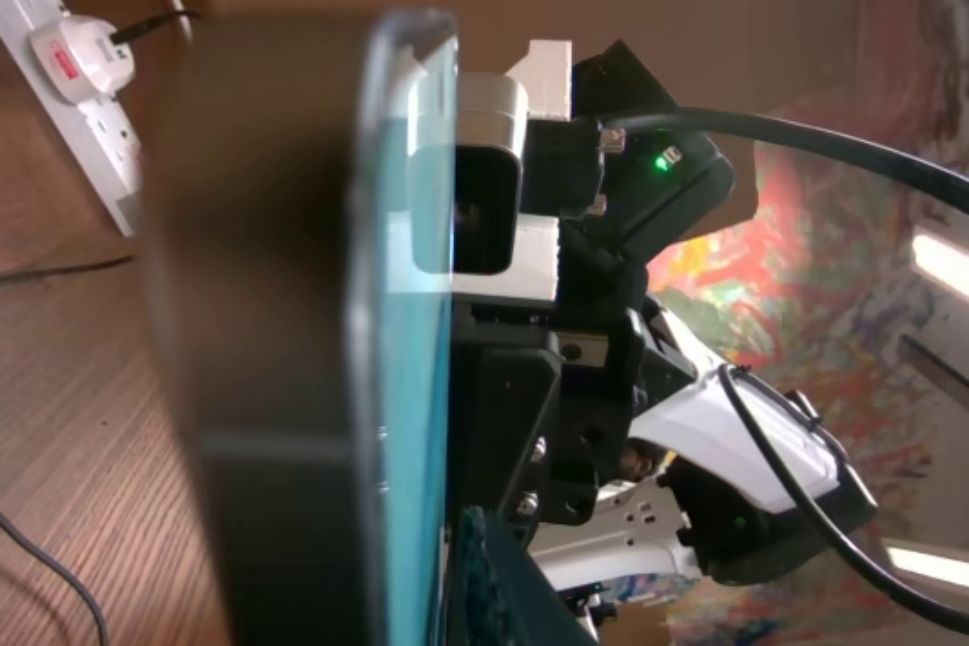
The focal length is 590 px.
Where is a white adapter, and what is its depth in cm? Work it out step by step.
Position in the image: (89, 62)
Edge pixels: (48, 74), (112, 42)
Apparent size = √((112 − 48)² + (74 − 42)²) = 72 px
Physical size ≈ 4.5 cm
Distance = focal length × physical size / apparent size = 590 × 4.5 / 72 = 36.9 cm
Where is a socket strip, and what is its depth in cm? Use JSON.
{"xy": [93, 124], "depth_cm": 41.5}
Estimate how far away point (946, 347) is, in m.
2.705
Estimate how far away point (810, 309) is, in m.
2.609
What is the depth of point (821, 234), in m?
2.447
